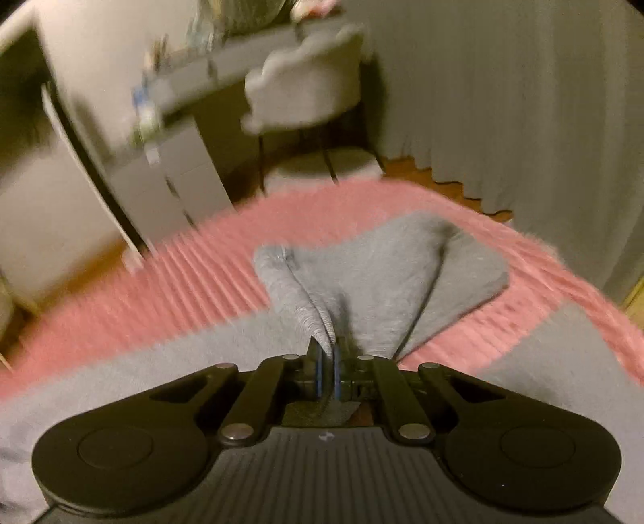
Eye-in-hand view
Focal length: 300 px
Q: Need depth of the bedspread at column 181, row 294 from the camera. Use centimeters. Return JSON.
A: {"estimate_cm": 28.9}
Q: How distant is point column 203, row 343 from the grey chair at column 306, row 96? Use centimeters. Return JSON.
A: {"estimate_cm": 94.6}
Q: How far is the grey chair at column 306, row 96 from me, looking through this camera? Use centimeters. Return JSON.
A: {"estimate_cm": 91.2}
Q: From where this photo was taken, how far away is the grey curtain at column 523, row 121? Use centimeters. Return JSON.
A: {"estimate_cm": 62.2}
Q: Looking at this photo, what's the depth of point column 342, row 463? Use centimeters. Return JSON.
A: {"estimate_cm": 4.7}
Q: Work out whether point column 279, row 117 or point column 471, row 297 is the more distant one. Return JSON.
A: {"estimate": "point column 279, row 117"}
